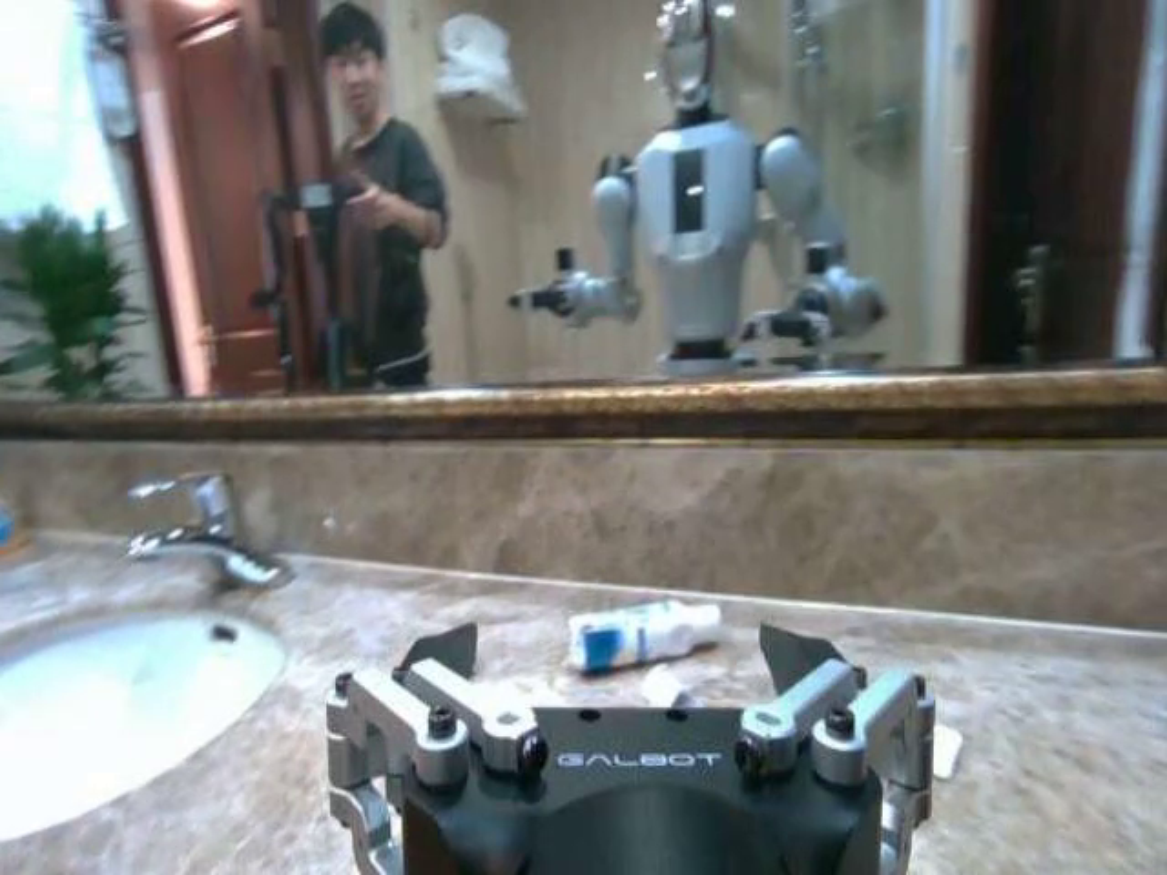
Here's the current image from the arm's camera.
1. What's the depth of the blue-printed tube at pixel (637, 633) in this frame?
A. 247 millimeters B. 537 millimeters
B
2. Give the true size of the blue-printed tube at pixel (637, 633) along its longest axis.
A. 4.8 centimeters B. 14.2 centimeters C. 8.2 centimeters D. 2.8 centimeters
B
